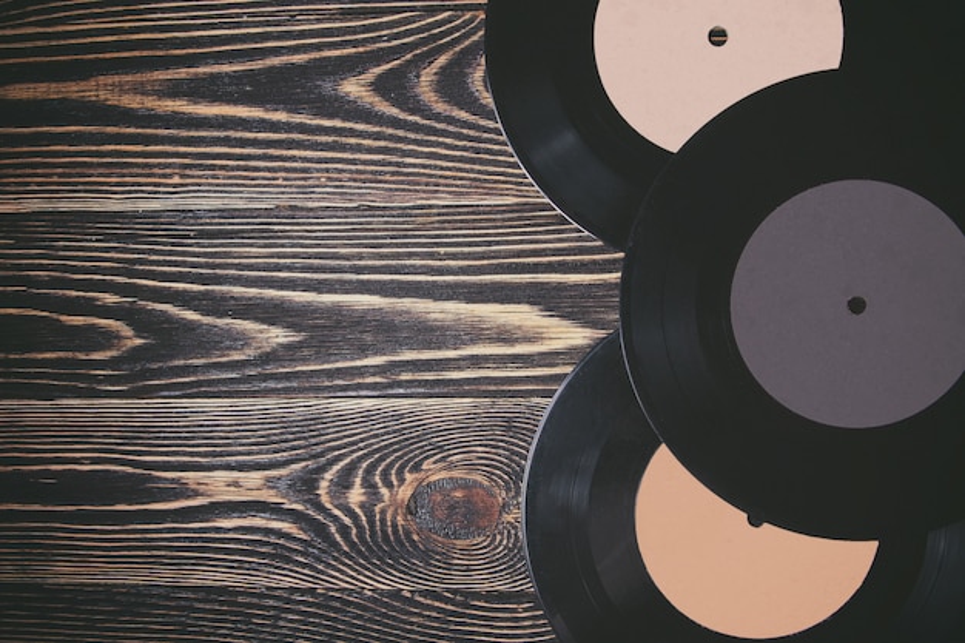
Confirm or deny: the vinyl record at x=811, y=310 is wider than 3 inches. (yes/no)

Yes

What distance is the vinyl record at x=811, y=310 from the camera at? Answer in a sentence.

Its depth is about 18.6 inches.

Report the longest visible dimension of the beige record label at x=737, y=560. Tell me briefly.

Around 3.4 inches long.

